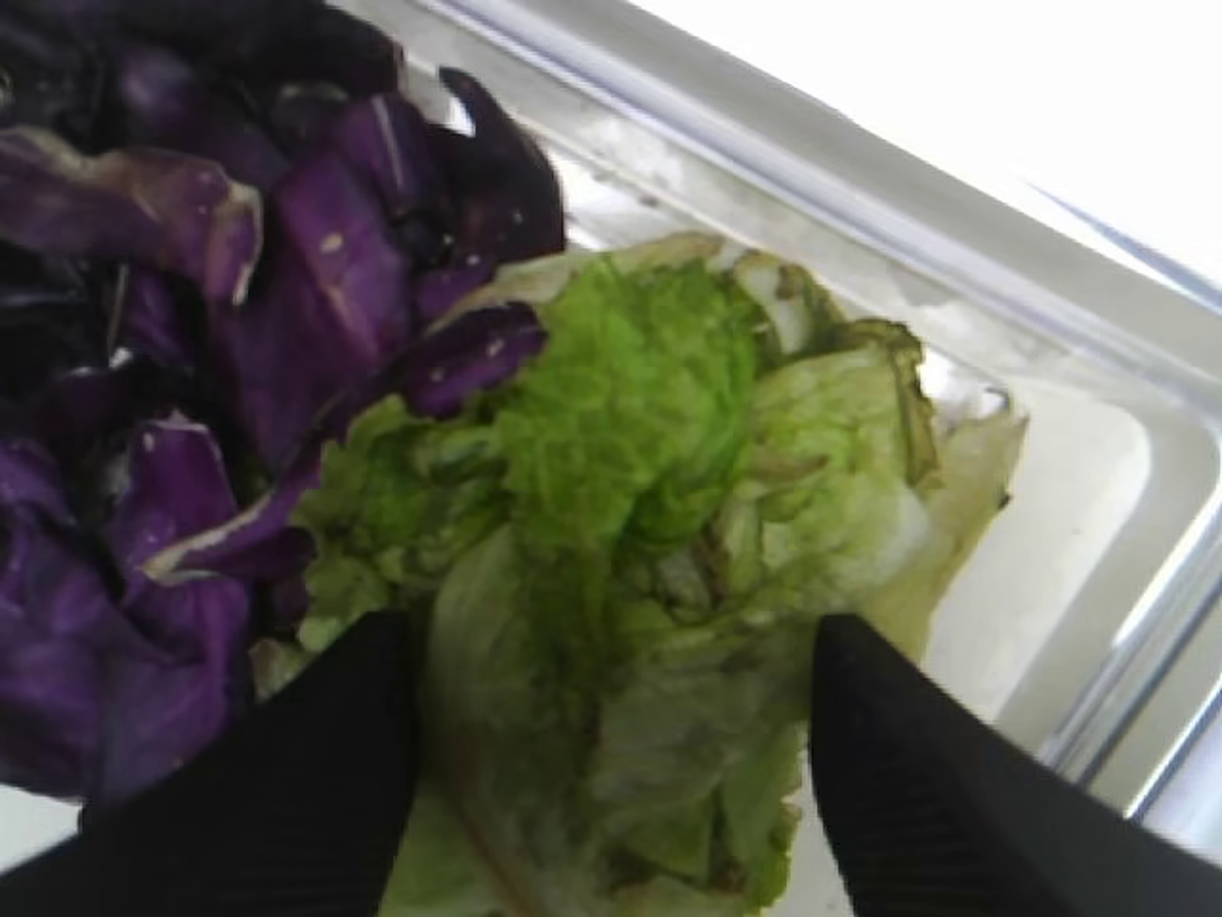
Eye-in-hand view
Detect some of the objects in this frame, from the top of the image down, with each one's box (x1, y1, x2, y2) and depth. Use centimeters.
1. clear plastic tray: [344, 0, 1222, 808]; 14.9 cm
2. purple cabbage: [0, 0, 105, 149]; 11.7 cm
3. purple cabbage: [204, 0, 405, 97]; 12.0 cm
4. purple cabbage: [115, 42, 288, 189]; 11.9 cm
5. purple cabbage: [433, 69, 565, 264]; 12.9 cm
6. purple cabbage: [265, 82, 349, 155]; 12.3 cm
7. purple cabbage: [328, 94, 443, 222]; 12.2 cm
8. purple cabbage: [0, 128, 262, 306]; 12.3 cm
9. purple cabbage: [212, 149, 411, 468]; 12.3 cm
10. purple cabbage: [0, 245, 107, 403]; 12.2 cm
11. purple cabbage: [414, 260, 495, 325]; 12.5 cm
12. purple cabbage: [113, 266, 200, 373]; 12.4 cm
13. purple cabbage: [397, 304, 546, 418]; 12.1 cm
14. purple cabbage: [23, 359, 164, 466]; 12.2 cm
15. purple cabbage: [90, 418, 252, 808]; 14.1 cm
16. purple cabbage: [0, 441, 158, 799]; 13.8 cm
17. purple cabbage: [141, 445, 321, 581]; 13.2 cm
18. purple cabbage: [262, 573, 311, 642]; 13.9 cm

